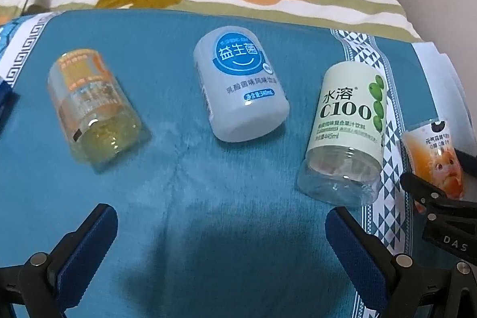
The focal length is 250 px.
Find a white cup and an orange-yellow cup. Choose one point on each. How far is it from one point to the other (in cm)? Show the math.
White cup: pixel (241, 87), depth ~ 16.0 cm
Orange-yellow cup: pixel (94, 107), depth ~ 15.1 cm
Offset across the image ~ 9.9 cm
Depth offset = 16.0 - 15.1 = 0.9 cm
Distance = sqrt(offset across the image**2 + depth offset**2) = sqrt(9.9**2 + 0.9**2) = 9.9 cm
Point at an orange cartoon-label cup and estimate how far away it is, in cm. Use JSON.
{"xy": [434, 155], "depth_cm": 16.3}
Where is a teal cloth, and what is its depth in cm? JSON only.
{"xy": [225, 252], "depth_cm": 17.5}
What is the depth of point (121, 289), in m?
0.157
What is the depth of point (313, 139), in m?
0.176
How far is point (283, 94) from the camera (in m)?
0.169
